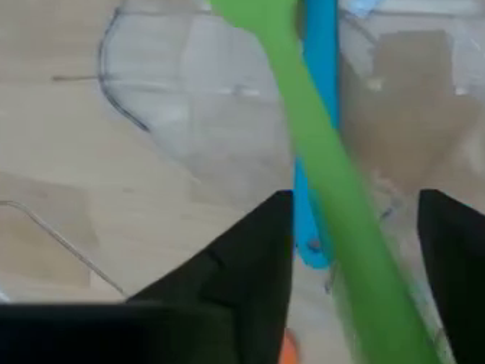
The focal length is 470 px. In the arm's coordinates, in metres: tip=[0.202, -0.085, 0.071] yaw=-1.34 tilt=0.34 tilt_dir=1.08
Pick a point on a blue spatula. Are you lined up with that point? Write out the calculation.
Blue spatula: at (319, 10)
Spot straight below the gripper: (386, 148)
Gap right in the image ≈ -0.025 m
Gap up in the image ≈ 0.053 m
Image right, in the arm's axes = (cos(yaw), sin(yaw)) = (cos(-1.34), sin(-1.34)) = (0.229, -0.973)
Image up, in the arm's axes = (-sin(yaw), cos(yaw)) = (0.973, 0.229)
Move = gap right · image right + gap up · image up = -0.025 · (0.229, -0.973) + 0.053 · (0.973, 0.229) = (0.046, 0.036) m
Target = tip + move = (0.202, -0.085) + (0.046, 0.036) = (0.248, -0.049) m
Distance to move = √(0.046² + 0.036²) = 0.058 m
Lined up (within 0.02 m)? 0.058 ≥ 0.02, so no
